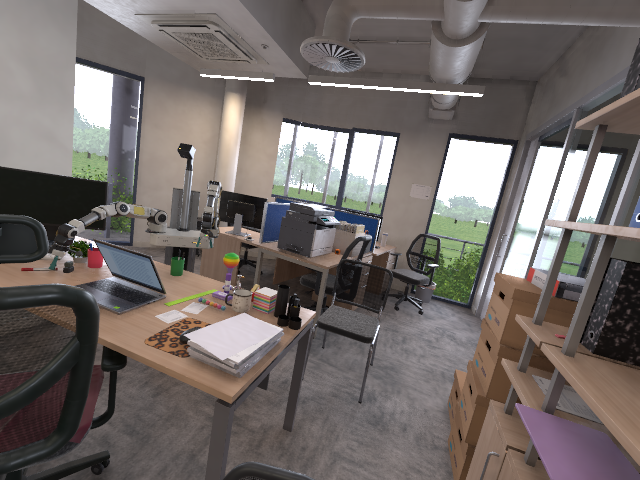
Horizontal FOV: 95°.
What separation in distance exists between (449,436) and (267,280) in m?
2.92

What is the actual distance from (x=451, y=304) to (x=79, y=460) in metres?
4.62

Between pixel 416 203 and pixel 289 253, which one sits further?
pixel 416 203

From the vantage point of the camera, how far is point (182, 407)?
5.737ft

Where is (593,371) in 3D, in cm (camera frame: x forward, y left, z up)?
(84.7, -79.0, -38.0)

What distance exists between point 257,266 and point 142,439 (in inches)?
69.55

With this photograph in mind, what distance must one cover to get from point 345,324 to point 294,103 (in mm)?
4074

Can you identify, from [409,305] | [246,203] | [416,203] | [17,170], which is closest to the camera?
[17,170]

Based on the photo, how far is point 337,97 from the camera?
16.043ft

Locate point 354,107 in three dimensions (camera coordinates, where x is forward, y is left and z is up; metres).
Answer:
(4.823, -0.568, 2.182)

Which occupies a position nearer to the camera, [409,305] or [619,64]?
[619,64]

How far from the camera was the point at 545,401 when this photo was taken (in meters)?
0.97

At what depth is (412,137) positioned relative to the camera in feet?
15.05

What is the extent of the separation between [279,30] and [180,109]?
2.35 metres

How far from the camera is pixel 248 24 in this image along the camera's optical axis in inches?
105.29

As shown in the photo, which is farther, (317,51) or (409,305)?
(409,305)

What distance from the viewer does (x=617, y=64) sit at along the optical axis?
2.15 metres

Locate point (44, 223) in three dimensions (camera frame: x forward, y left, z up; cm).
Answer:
(185.5, 174.5, 10.4)

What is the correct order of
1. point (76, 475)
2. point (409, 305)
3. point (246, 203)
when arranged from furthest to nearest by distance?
point (409, 305), point (246, 203), point (76, 475)

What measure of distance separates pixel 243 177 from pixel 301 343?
397.7cm

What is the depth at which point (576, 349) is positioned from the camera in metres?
0.91

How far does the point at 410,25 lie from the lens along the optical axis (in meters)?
3.29

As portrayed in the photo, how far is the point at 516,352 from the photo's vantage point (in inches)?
53.84
